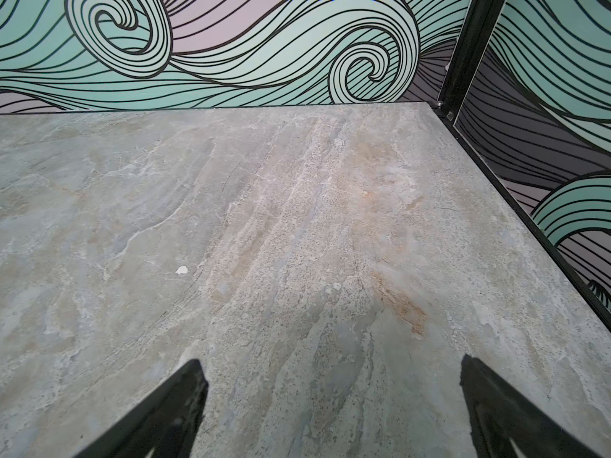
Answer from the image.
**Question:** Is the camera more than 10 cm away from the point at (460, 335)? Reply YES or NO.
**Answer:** YES.

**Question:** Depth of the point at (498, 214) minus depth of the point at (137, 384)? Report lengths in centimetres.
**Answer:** Behind the point at (137, 384), at a greater camera distance, sits the point at (498, 214), by 7.9 cm.

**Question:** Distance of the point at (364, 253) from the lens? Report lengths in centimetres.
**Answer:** The point at (364, 253) sits 22.4 cm from the camera.

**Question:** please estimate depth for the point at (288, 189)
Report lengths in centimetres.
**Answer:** The depth of the point at (288, 189) is 27.6 cm.

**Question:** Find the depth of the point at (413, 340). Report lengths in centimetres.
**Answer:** Looking through the camera, the point at (413, 340) is about 17.8 cm away.

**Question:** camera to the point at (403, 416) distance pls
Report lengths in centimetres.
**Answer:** The camera sees the point at (403, 416) at a depth of 15.1 cm.

